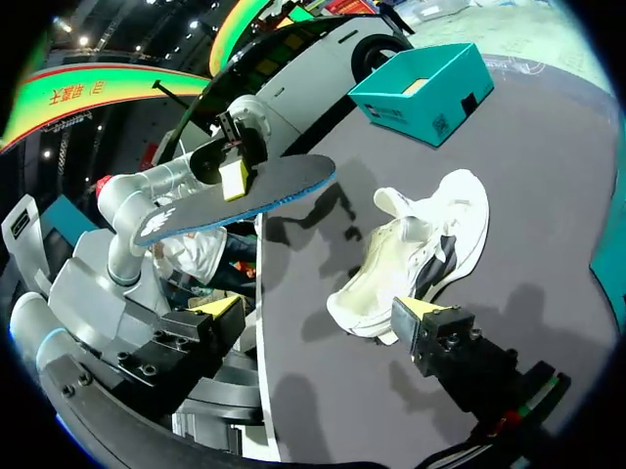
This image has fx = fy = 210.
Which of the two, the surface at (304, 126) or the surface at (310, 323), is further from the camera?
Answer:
surface at (304, 126)
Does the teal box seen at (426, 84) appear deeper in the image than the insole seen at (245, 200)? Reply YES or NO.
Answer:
YES.
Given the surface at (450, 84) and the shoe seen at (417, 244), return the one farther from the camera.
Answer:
surface at (450, 84)
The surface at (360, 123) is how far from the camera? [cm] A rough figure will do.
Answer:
74
